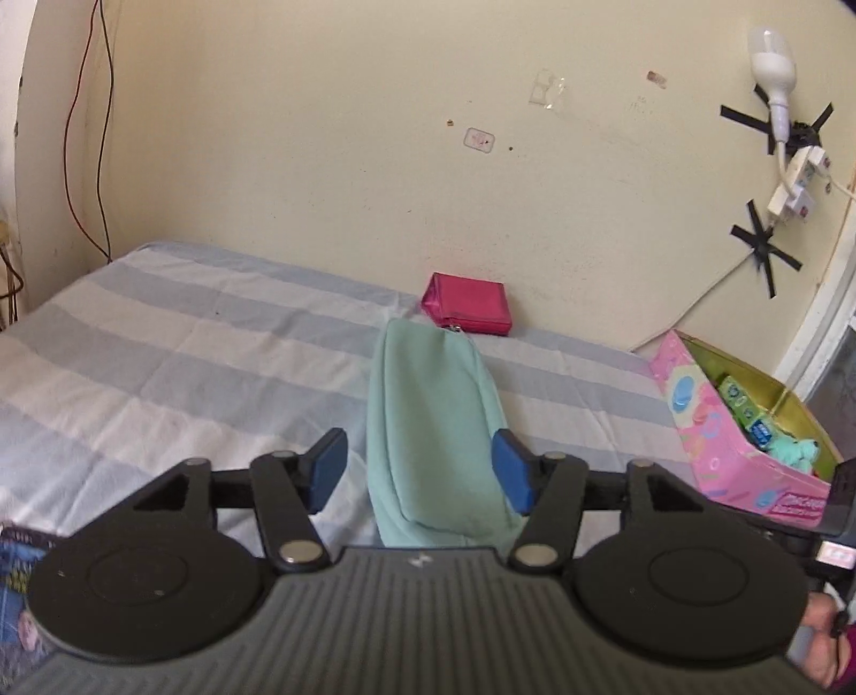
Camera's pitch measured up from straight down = 60 degrees
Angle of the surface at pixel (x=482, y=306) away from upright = 64 degrees
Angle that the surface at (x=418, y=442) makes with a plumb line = 80 degrees
